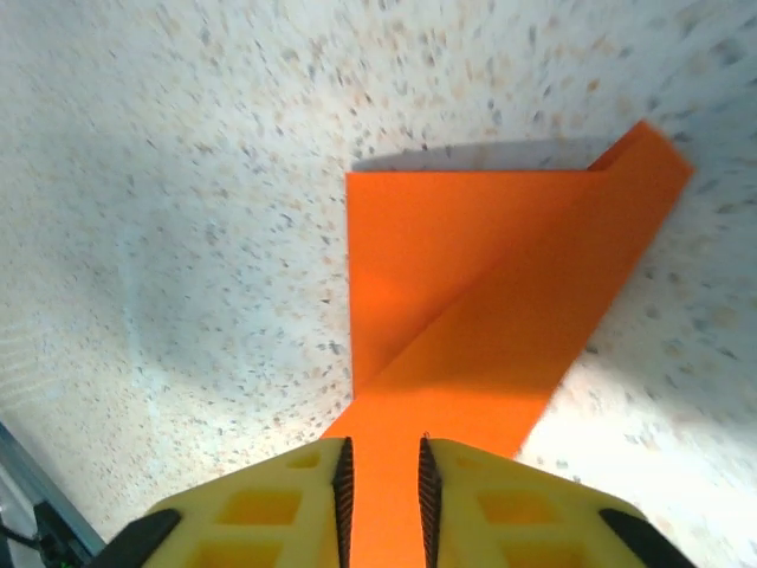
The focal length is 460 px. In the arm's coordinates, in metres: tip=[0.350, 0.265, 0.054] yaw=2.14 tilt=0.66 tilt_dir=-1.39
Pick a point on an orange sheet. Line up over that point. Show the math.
Orange sheet: at (487, 275)
Where the gripper would land: (467, 395)
Error right in the image ~ 0.004 m
Error up in the image ~ 0.033 m
Image right, in the arm's axes = (cos(yaw), sin(yaw)) = (cos(2.14), sin(2.14)) = (-0.539, 0.842)
Image up, in the arm's axes = (-sin(yaw), cos(yaw)) = (-0.842, -0.539)
Move = error right * image right + error up * image up = 0.004 * (-0.539, 0.842) + 0.033 * (-0.842, -0.539) = (-0.030, -0.014) m
Target = tip + move = (0.350, 0.265) + (-0.030, -0.014) = (0.320, 0.251) m
Length of the move = sqrt((-0.030)**2 + (-0.014)**2) = 0.033 m
Lined up before moving (within 0.02 m)? 0.033 >= 0.02, so no
